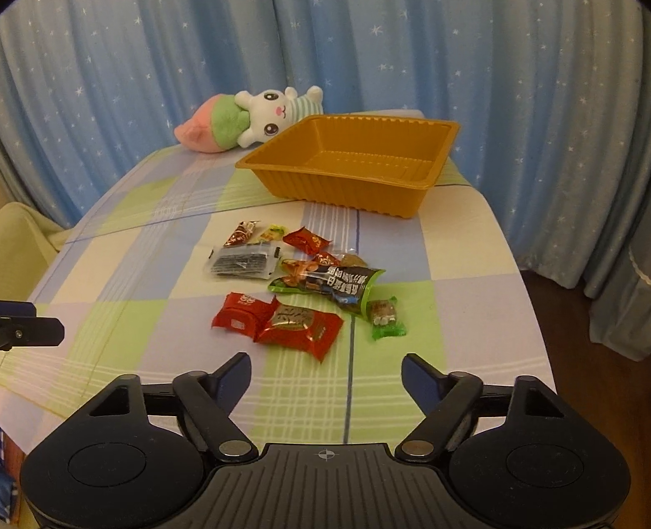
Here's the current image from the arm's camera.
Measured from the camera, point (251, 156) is 42.8 centimetres away.
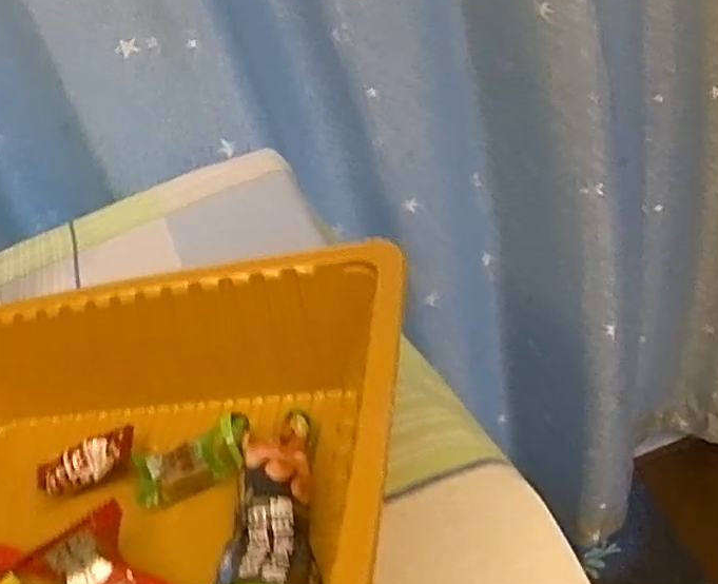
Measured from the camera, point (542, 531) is 29.7 centimetres away.
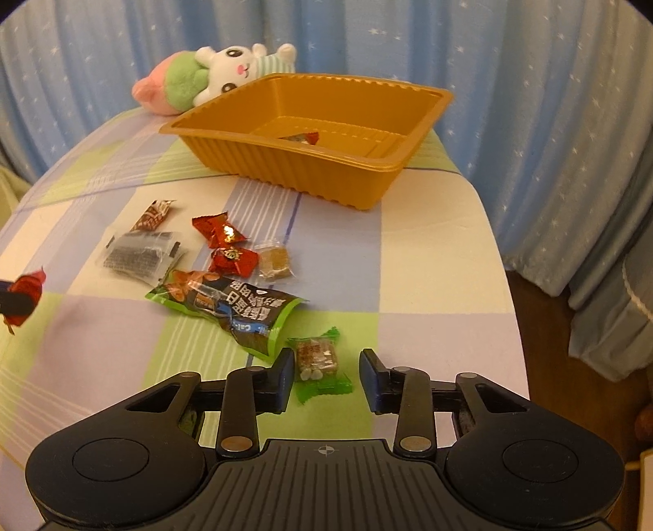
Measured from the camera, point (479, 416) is 6.4 centimetres away.
